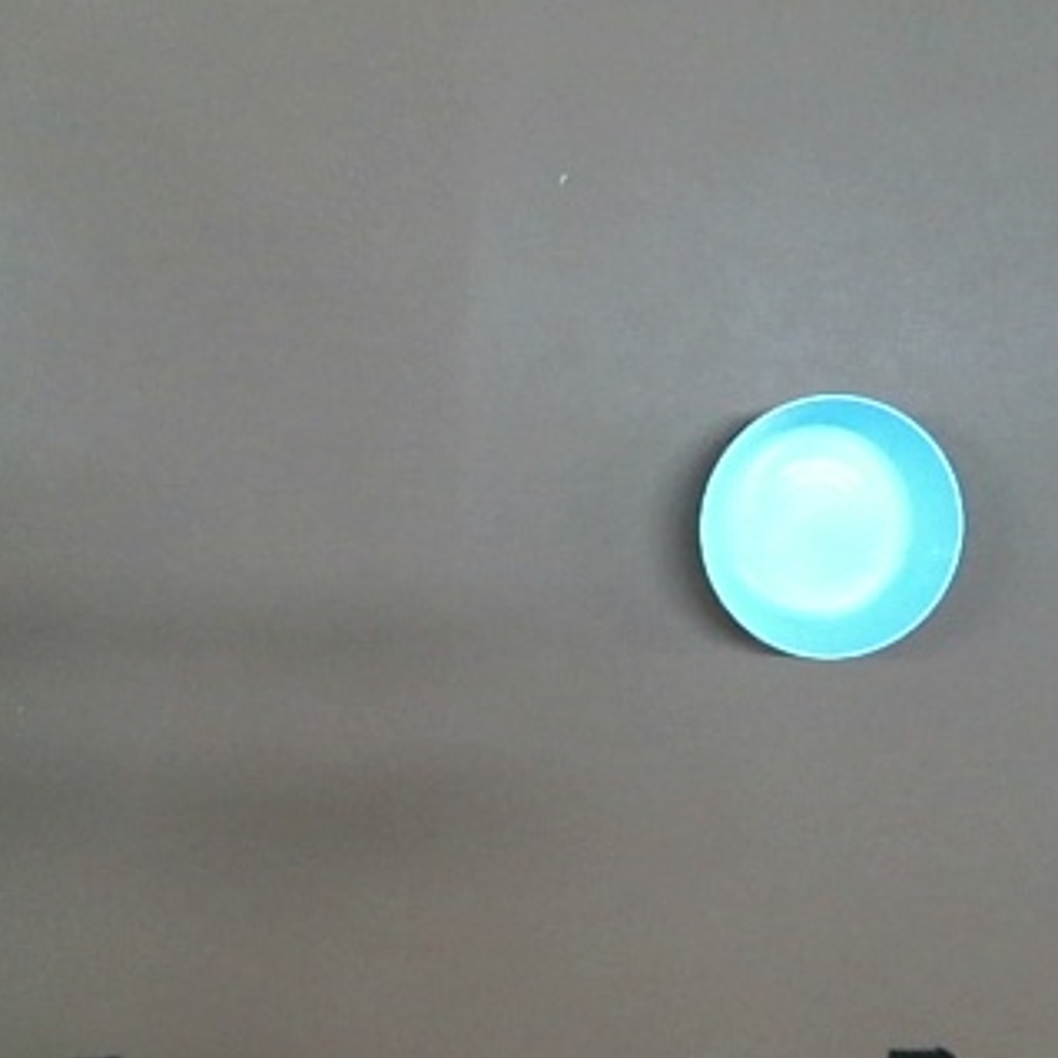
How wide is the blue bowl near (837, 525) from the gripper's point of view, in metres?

0.125 m

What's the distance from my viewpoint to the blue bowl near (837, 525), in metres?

0.625 m

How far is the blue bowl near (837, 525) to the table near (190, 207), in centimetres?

34.4 cm

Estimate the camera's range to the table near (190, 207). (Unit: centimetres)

60.6 cm

